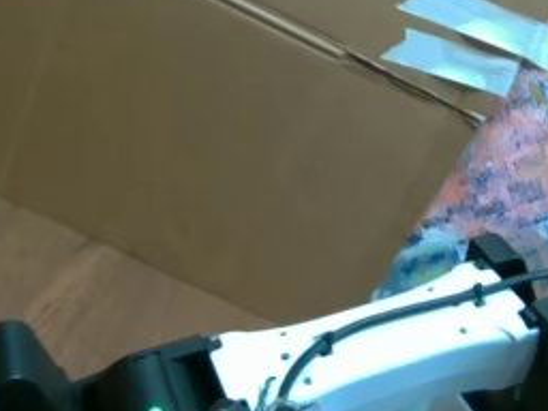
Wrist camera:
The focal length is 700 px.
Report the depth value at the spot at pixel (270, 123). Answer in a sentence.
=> I'd estimate 1.000 m.
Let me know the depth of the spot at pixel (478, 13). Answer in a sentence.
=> I'd say 0.914 m.
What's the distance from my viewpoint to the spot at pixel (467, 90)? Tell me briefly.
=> About 0.956 m.
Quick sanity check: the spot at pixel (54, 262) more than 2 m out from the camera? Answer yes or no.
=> no
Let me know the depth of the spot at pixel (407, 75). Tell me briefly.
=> About 0.955 m from the camera.
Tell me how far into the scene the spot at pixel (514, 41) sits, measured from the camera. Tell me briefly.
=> Looks like 0.924 m.
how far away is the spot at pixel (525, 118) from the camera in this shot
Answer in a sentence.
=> It's roughly 0.974 m from the lens.
